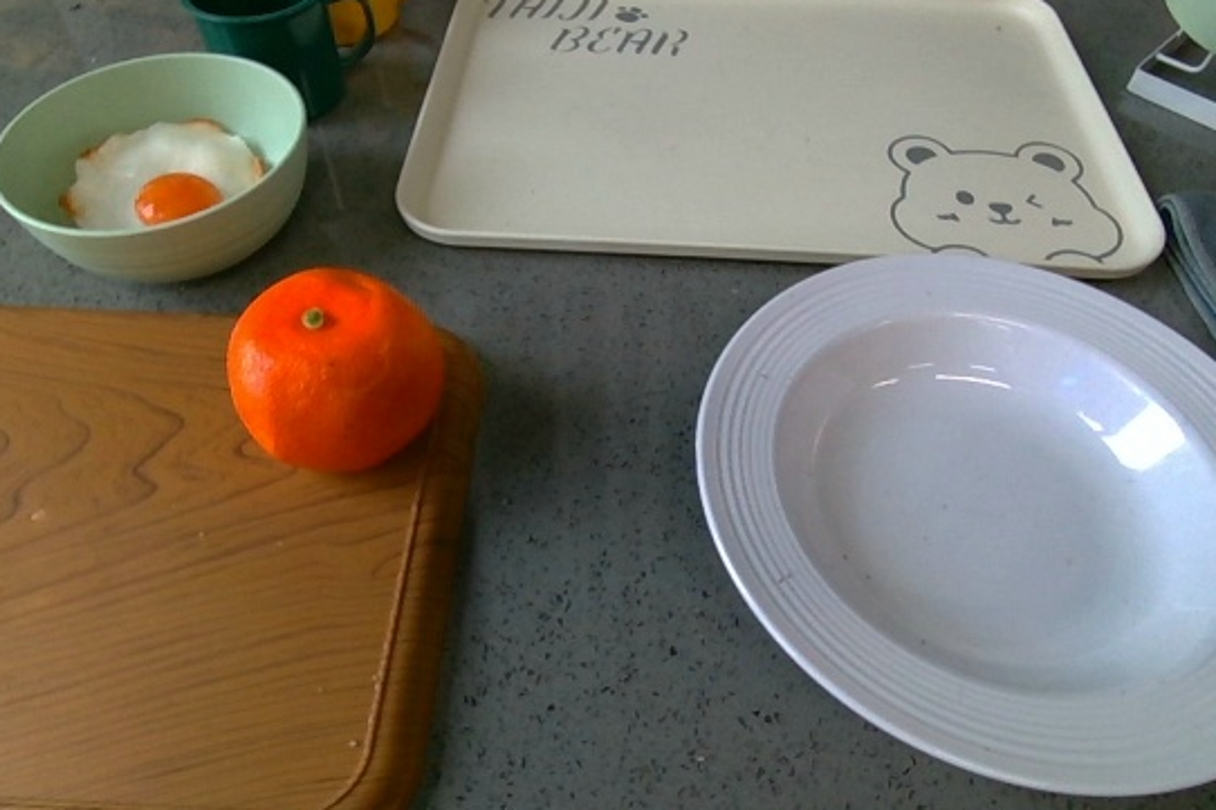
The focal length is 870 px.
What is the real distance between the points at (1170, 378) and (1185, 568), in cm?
8.0
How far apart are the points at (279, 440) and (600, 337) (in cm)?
15.0
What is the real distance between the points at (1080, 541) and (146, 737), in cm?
33.9
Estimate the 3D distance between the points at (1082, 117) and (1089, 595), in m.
0.320
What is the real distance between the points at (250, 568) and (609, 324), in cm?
18.4
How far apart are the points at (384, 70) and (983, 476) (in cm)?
43.6
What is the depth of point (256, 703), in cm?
27.8
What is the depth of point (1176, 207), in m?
0.444
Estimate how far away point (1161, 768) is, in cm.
25.9
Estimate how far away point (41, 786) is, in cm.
26.2
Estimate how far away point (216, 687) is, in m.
0.279
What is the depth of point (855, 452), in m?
0.358
